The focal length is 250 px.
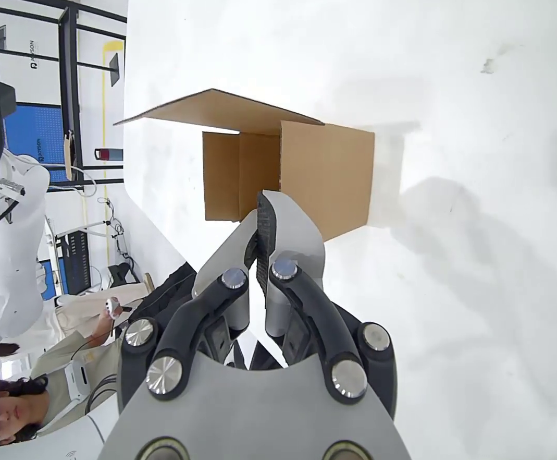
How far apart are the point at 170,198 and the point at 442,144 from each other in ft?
1.456

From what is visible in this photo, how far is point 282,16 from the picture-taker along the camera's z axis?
23.5cm

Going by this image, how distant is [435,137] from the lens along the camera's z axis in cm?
17.3

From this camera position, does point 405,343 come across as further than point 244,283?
Yes

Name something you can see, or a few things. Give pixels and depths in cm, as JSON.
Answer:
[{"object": "white table", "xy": [470, 92], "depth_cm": 15.2}, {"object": "carton", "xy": [326, 180], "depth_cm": 17.0}]

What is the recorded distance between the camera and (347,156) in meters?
0.181

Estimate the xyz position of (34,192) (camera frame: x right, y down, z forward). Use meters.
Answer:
(-0.400, -0.058, 0.374)

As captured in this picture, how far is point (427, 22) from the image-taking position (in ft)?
0.514

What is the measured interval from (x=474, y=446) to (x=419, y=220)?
0.601 ft

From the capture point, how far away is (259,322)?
360 millimetres

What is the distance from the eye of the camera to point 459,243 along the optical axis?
0.585 feet

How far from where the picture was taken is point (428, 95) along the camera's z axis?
169 mm

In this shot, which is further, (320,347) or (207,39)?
(207,39)

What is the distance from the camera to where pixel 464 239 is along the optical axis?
0.175 m

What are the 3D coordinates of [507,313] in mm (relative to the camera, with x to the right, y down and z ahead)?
(153, 57, 167)

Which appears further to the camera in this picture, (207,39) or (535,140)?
(207,39)

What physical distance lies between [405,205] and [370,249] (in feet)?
0.164

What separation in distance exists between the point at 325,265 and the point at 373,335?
0.618 ft
